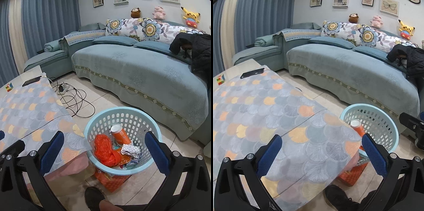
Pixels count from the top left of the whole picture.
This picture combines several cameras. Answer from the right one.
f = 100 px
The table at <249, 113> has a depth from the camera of 26.9 cm.
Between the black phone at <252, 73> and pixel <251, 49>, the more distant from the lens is pixel <251, 49>.
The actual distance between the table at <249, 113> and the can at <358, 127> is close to 45.1 cm.
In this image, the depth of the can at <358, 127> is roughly 43.6 cm.
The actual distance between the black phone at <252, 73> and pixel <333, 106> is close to 70.9 cm.
